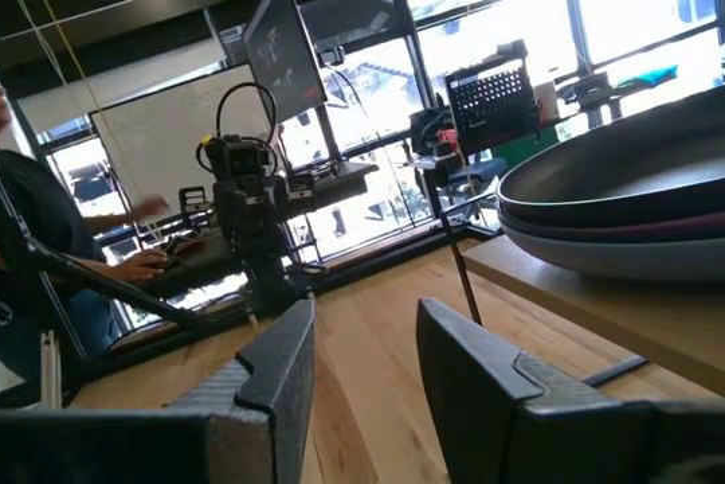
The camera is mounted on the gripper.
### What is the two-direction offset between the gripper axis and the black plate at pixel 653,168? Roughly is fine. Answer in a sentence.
Aligning the claw with the black plate at pixel 653,168 in the gripper frame takes 206 mm to the right and 1 mm up.

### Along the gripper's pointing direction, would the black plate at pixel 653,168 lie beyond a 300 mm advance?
nope

